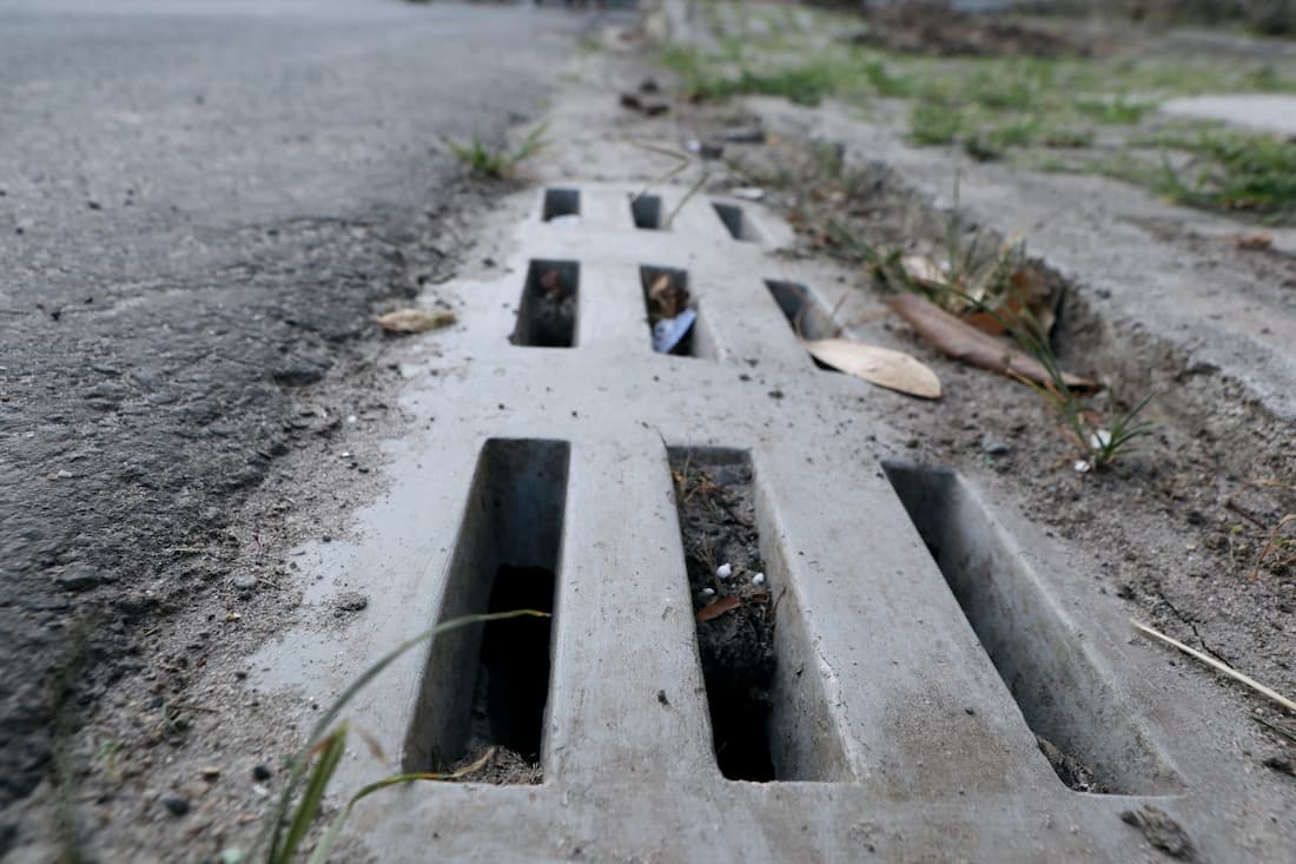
Q: Distance of the green grass blade at <349, 694> from the lens?
Options: 25.3 centimetres | 36.9 centimetres | 53.8 centimetres
A: 36.9 centimetres
